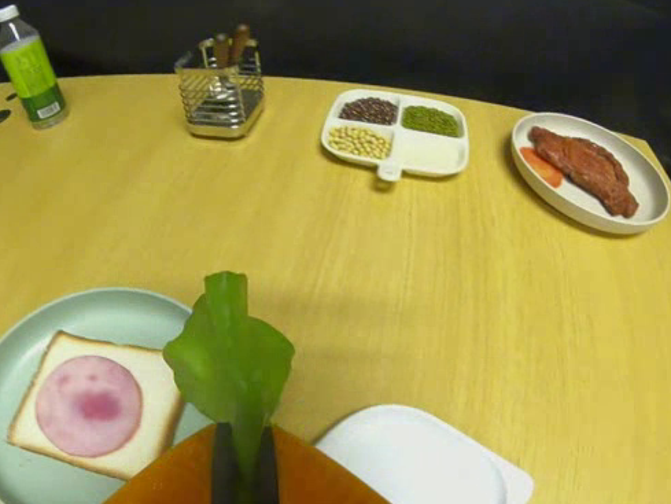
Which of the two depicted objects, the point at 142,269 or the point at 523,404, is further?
the point at 142,269

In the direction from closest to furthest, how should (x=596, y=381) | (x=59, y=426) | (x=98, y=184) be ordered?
(x=59, y=426) < (x=596, y=381) < (x=98, y=184)

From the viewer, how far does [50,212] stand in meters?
0.402

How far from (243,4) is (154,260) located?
46.2 cm

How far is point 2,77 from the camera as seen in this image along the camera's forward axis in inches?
27.20

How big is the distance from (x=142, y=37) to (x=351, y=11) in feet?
1.116

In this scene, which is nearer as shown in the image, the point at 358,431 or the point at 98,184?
the point at 358,431

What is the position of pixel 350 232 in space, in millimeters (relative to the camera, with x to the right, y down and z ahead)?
(14, -19, 393)

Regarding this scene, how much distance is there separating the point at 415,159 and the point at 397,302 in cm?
18.7

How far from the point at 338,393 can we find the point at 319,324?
62mm

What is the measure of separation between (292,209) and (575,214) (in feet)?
0.908

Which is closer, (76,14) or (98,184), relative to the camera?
(98,184)

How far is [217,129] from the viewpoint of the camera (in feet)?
1.562

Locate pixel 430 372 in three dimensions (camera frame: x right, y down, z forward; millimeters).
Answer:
(69, 96, 303)

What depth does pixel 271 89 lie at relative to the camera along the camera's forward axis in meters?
0.588

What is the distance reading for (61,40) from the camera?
1.986 feet

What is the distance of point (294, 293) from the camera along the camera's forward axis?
34.7 centimetres

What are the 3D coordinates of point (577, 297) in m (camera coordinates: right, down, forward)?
(0.213, 0.043, 0.351)

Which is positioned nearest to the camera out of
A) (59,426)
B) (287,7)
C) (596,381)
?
(59,426)

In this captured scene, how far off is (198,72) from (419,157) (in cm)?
25.0

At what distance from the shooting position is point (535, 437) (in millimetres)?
267

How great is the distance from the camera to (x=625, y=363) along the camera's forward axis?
0.992 ft

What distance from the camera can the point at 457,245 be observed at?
1.272 ft
